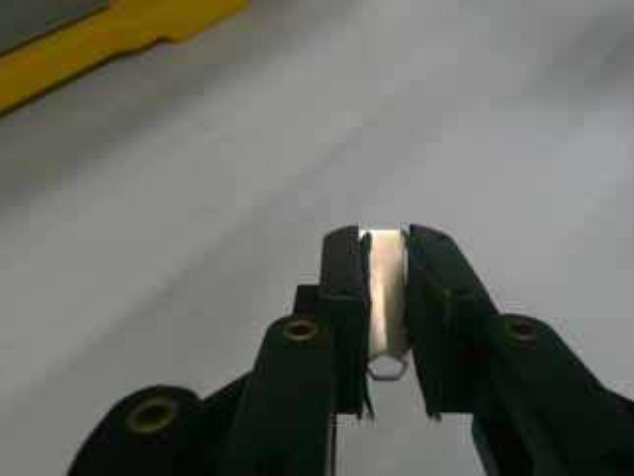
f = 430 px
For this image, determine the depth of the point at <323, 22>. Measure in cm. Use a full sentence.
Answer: Seen from the camera, the point at <323, 22> lies at a depth of 25.9 cm.
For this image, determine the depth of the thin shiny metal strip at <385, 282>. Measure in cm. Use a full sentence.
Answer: From the lens, the thin shiny metal strip at <385, 282> is about 9.6 cm away.
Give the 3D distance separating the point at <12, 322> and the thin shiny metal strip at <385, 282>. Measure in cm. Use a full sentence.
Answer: In the real scene, the point at <12, 322> and the thin shiny metal strip at <385, 282> are separated by 14.8 cm, point to point.
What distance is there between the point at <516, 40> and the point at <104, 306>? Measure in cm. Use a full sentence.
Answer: The point at <516, 40> and the point at <104, 306> are 27.2 cm apart.
